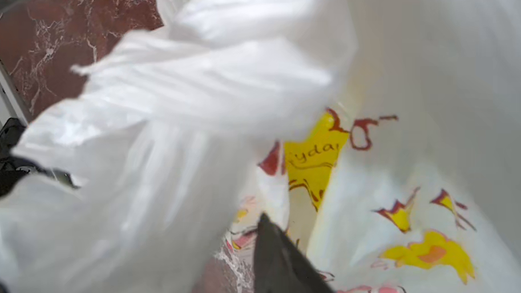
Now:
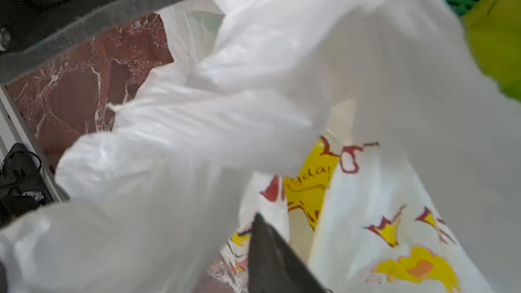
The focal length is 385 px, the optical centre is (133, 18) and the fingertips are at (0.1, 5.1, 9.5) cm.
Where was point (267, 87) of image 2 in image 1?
[273, 35]
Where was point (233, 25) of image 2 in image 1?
out of view
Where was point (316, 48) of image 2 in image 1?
out of view
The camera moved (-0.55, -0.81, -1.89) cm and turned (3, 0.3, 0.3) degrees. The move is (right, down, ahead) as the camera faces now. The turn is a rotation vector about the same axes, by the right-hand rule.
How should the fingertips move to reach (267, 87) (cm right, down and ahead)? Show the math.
Match in image 1: (273, 35)
Lens distortion: small, but non-square pixels can throw off triangulation
Depth by eye ~ 7.8 cm
Right of the camera = (x - centre x) * depth / focal length = (267 - 133) * 7.8 / 385 = 2.7 cm
Down from the camera = (y - centre y) * depth / focal length = (87 - 18) * 7.8 / 385 = 1.4 cm
Offset = (right, down, depth) - fingertips = (2.7, 1.4, 7.8) - (0.1, 5.1, 9.5) = (2.6, -3.7, -1.7) cm
Between the fingers? no
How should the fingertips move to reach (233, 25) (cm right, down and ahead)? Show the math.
Match in image 1: out of view, so can't triangulate
Depth by eye ~ 8.5 cm
Right of the camera = (x - centre x) * depth / focal length = (233 - 133) * 8.5 / 385 = 2.2 cm
Down from the camera = (y - centre y) * depth / focal length = (25 - 18) * 8.5 / 385 = 0.2 cm
Offset = (right, down, depth) - fingertips = (2.2, 0.2, 8.5) - (0.1, 5.1, 9.5) = (2.1, -4.9, -1.0) cm
Between the fingers? no
